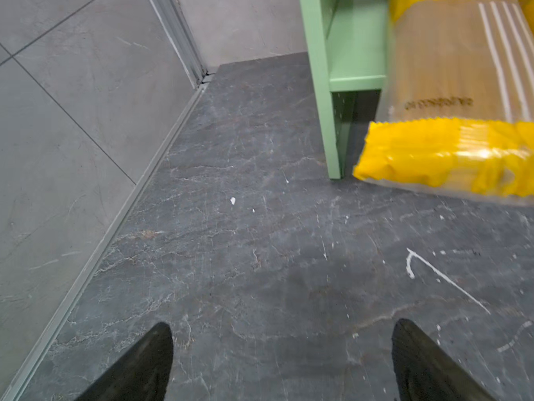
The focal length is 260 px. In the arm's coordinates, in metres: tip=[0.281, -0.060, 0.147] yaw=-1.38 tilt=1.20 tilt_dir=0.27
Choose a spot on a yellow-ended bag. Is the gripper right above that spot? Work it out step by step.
Yellow-ended bag: pixel (477, 159)
Where the gripper would land: (321, 392)
Error right in the picture ≈ 0.082 m
Error up in the picture ≈ 0.051 m
Picture right, in the arm's axes = (cos(yaw), sin(yaw)) = (cos(-1.38), sin(-1.38)) = (0.190, -0.982)
Picture up, in the arm's axes = (-sin(yaw), cos(yaw)) = (0.982, 0.190)
Move = error right × picture right + error up × picture up = 0.082 × (0.190, -0.982) + 0.051 × (0.982, 0.190) = (0.066, -0.071) m
Goal = tip + move = (0.281, -0.060) + (0.066, -0.071) = (0.347, -0.131) m
Distance to move = √(0.066² + (-0.071)²) = 0.097 m
Lined up (within 0.02 m)? 0.097 ≥ 0.02, so no
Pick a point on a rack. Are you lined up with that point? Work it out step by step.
Rack: pixel (318, 69)
Where the gripper would land: (321, 392)
Error right in the picture ≈ 0.030 m
Error up in the picture ≈ 0.171 m
Picture right, in the arm's axes = (cos(yaw), sin(yaw)) = (cos(-1.38), sin(-1.38)) = (0.190, -0.982)
Picture up, in the arm's axes = (-sin(yaw), cos(yaw)) = (0.982, 0.190)
Move = error right × picture right + error up × picture up = 0.030 × (0.190, -0.982) + 0.171 × (0.982, 0.190) = (0.174, 0.003) m
Goal = tip + move = (0.281, -0.060) + (0.174, 0.003) = (0.455, -0.057) m
Distance to move = √(0.174² + 0.003²) = 0.174 m
Lined up (within 0.02 m)? 0.174 ≥ 0.02, so no
